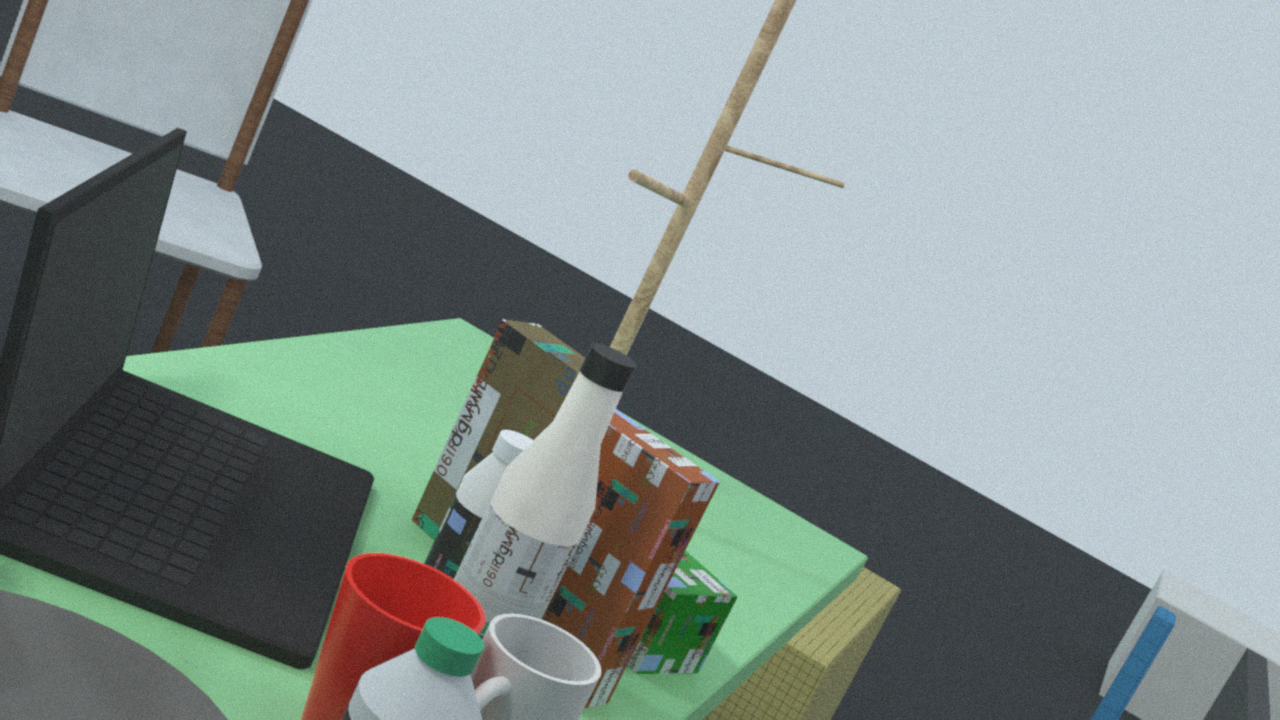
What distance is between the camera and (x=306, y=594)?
0.981 m

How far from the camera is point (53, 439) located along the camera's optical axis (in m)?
1.016

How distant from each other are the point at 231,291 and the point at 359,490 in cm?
132.2

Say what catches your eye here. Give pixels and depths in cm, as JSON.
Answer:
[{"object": "bottle", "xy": [545, 497], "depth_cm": 94.1}]

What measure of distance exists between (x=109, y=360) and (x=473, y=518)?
29.2 centimetres

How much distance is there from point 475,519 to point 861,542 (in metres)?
3.193

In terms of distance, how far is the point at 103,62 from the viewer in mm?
2593

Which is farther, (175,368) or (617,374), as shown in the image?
(175,368)

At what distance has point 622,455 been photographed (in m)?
1.013

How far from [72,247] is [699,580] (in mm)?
493

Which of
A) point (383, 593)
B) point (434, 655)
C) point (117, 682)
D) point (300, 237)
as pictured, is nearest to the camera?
point (434, 655)

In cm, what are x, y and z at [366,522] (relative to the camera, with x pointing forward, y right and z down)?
(115.0, -19.9, 11.8)

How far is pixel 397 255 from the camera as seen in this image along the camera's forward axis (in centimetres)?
474.8

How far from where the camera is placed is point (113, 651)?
819 mm

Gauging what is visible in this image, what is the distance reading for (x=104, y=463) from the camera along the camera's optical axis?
1021 millimetres

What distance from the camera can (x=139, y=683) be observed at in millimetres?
807

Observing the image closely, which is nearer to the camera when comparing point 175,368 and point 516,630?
point 516,630

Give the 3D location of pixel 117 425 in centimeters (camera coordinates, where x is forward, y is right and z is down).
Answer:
(108.5, -35.9, 4.5)
